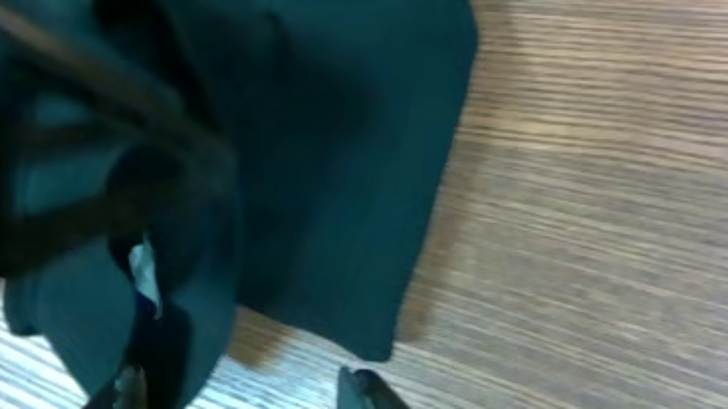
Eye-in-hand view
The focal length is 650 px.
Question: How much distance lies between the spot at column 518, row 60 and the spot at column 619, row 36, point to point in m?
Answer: 0.034 m

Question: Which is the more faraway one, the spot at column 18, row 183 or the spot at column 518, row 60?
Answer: the spot at column 518, row 60

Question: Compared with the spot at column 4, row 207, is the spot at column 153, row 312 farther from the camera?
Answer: yes

